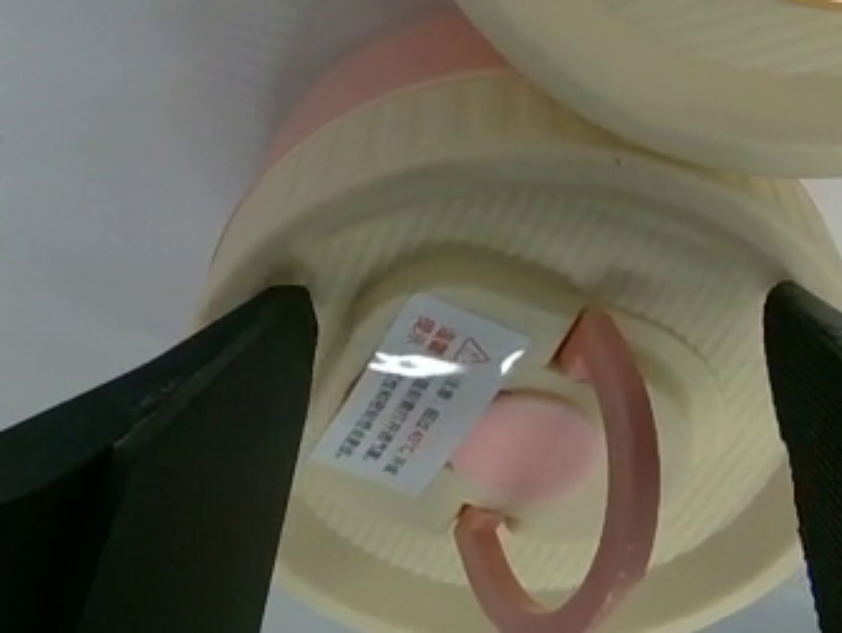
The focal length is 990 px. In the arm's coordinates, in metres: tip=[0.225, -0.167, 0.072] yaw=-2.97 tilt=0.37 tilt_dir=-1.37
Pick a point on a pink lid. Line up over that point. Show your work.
Pink lid: pixel (513, 457)
Where the gripper would land: (530, 307)
Gap right in the picture ~ -0.003 m
Gap up in the picture ~ -0.027 m
Picture right, in the arm's axes = (cos(yaw), sin(yaw)) = (cos(-2.97), sin(-2.97)) = (-0.985, -0.171)
Picture up, in the arm's axes = (-sin(yaw), cos(yaw)) = (0.171, -0.985)
Move = gap right * picture right + gap up * picture up = -0.003 * (-0.985, -0.171) + (-0.027) * (0.171, -0.985) = (-0.002, 0.027) m
Goal = tip + move = (0.225, -0.167) + (-0.002, 0.027) = (0.223, -0.140) m
Length of the move = sqrt((-0.002)**2 + 0.027**2) = 0.027 m
Lined up before the move (within 0.02 m)? 0.027 >= 0.02, so no
